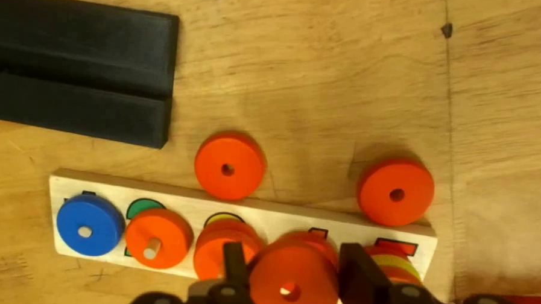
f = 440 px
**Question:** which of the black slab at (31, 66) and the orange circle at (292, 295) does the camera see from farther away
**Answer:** the black slab

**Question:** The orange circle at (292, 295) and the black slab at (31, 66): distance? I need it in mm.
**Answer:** around 170 mm

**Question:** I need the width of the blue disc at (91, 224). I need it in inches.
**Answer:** around 1.5 in

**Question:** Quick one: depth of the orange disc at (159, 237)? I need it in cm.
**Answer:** around 24.2 cm

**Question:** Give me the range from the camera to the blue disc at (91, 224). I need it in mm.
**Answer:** around 248 mm

